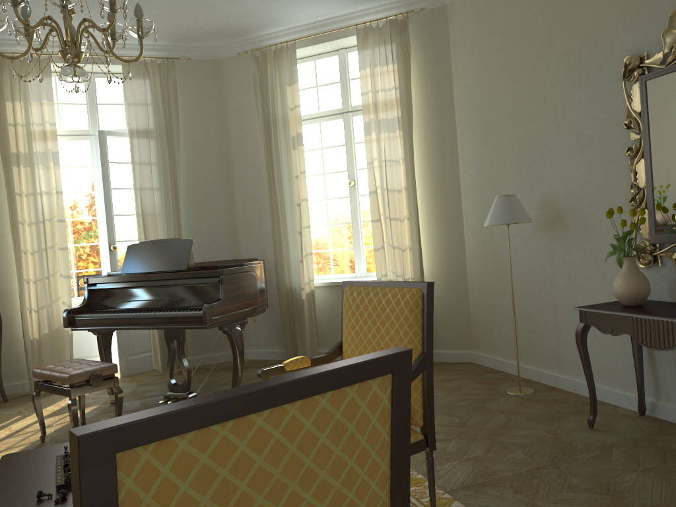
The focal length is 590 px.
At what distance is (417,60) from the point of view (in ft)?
19.1

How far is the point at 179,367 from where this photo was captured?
649 cm

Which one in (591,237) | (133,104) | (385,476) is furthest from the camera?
(133,104)

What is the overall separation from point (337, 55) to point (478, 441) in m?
4.51

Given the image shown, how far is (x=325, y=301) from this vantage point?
6387 millimetres

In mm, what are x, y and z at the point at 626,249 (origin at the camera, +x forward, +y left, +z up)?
(3923, -1936, 24)

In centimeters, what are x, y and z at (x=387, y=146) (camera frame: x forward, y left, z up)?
(582, -50, 107)

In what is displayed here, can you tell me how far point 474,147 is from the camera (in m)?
5.45

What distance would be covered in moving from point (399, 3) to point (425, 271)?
2666 millimetres

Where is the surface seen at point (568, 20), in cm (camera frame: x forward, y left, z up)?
(423, -167, 168)

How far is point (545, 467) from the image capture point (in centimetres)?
317

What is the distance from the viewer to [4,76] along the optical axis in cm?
585

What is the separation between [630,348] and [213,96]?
5043 mm

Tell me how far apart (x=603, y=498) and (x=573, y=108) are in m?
2.71

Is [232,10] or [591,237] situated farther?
[232,10]

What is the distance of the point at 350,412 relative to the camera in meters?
1.13

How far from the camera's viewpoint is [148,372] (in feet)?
21.4

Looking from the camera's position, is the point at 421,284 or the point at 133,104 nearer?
the point at 421,284

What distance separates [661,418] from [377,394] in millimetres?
3355

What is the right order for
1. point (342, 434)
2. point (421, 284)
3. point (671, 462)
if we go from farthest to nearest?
point (671, 462), point (421, 284), point (342, 434)

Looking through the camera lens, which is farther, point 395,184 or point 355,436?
point 395,184

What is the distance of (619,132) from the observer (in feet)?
12.8

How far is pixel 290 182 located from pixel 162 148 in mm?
1465
